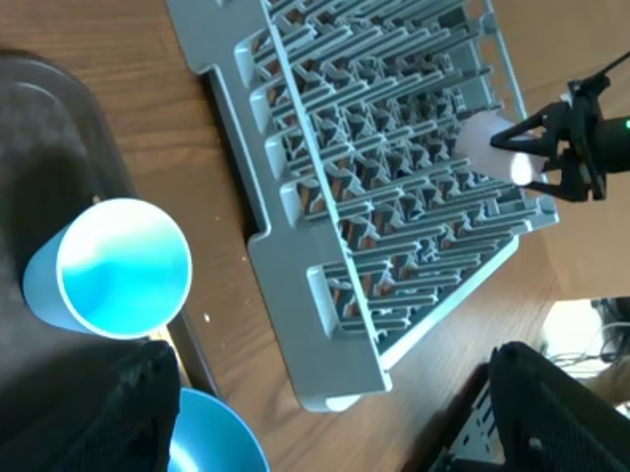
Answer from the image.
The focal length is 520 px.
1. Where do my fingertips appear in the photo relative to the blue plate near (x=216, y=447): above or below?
above
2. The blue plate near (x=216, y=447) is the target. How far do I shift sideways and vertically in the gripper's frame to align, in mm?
85mm to the left; 249mm down
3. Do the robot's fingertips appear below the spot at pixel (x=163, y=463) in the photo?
no
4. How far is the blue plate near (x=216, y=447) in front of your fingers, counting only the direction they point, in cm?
17.2cm
